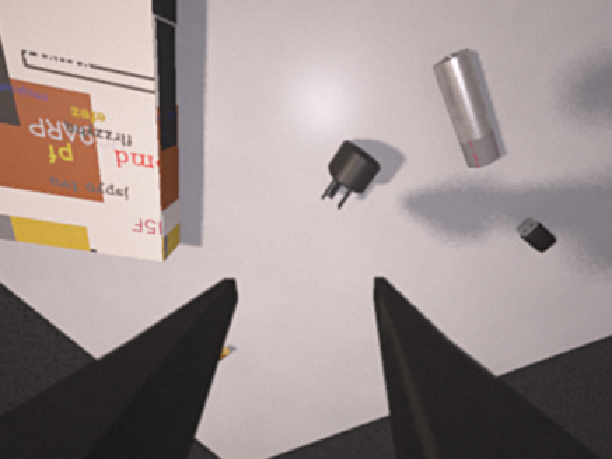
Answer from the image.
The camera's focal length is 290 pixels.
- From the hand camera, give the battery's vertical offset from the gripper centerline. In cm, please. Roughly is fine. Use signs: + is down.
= -6
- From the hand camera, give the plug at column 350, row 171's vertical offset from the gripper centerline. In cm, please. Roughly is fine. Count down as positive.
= -2
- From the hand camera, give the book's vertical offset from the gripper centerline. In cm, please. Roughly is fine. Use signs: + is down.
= -6
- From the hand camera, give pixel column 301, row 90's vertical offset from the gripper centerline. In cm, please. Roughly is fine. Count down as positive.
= -7
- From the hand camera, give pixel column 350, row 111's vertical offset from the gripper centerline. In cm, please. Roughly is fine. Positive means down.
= -5
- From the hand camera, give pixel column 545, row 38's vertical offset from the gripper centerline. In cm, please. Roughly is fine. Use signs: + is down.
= -10
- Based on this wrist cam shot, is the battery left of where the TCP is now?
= No.
